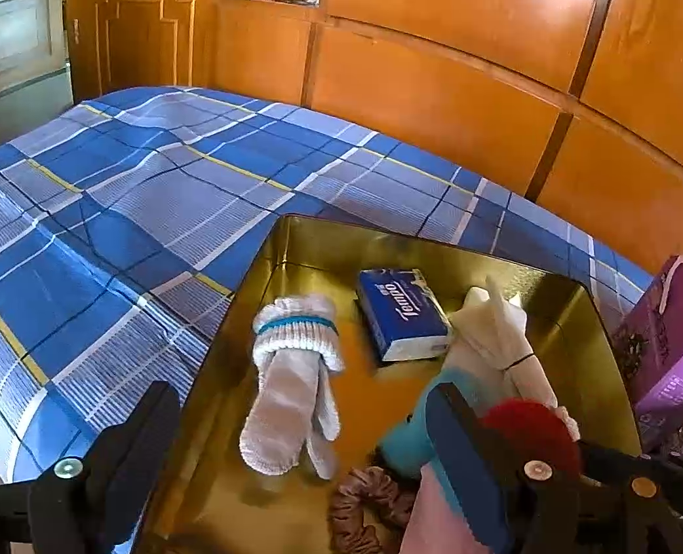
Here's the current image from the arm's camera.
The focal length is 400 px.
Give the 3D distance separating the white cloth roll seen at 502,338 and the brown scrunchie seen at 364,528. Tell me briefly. roughly 15.2 centimeters
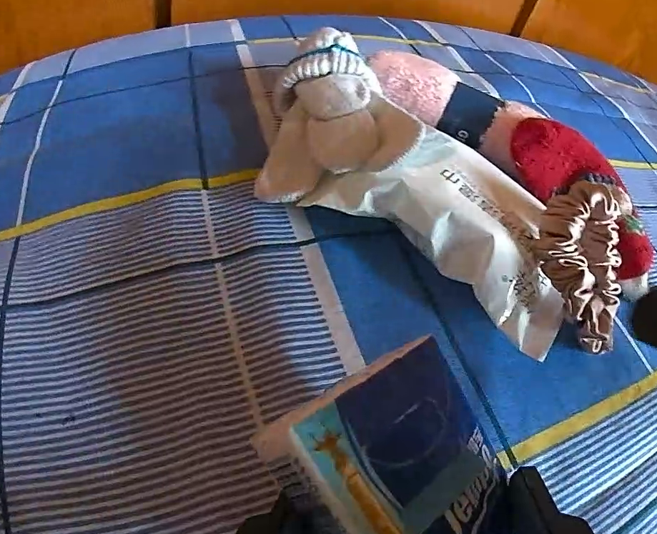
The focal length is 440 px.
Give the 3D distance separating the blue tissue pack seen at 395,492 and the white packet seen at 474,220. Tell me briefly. roughly 11.3 centimeters
